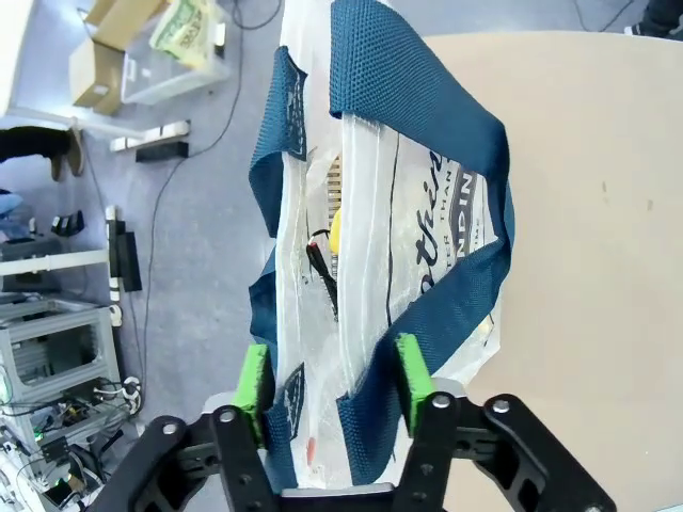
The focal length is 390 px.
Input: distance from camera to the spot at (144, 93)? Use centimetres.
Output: Approximately 147.1 cm.
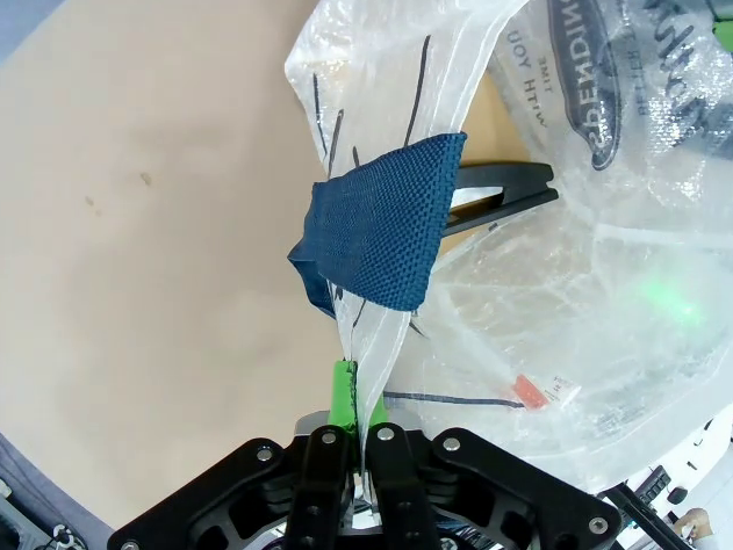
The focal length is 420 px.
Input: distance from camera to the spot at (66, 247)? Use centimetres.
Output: Approximately 31.8 cm.
